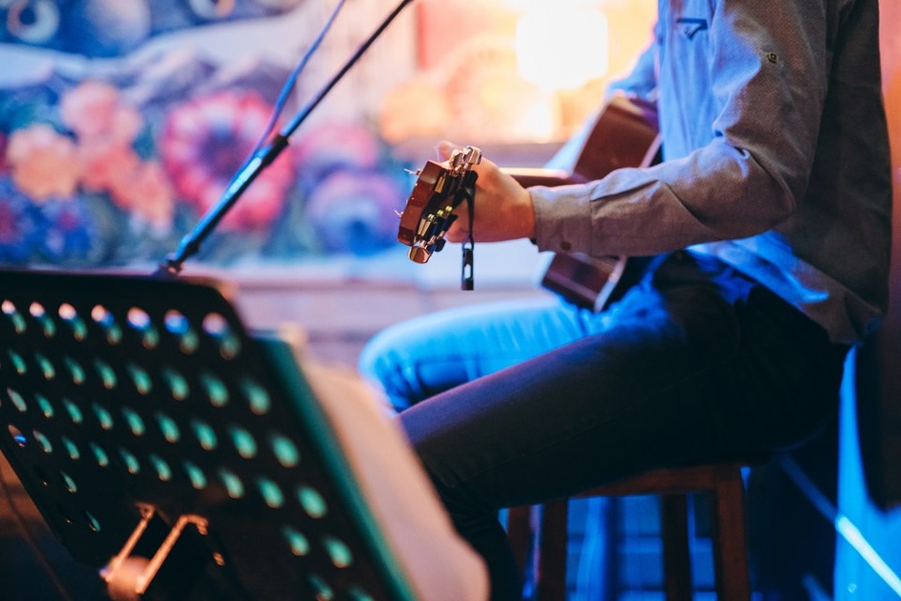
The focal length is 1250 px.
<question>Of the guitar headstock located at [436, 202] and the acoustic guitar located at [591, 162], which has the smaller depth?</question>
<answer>The guitar headstock, I think.</answer>
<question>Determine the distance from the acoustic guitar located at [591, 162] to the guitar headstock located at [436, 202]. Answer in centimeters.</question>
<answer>33.6 centimeters</answer>
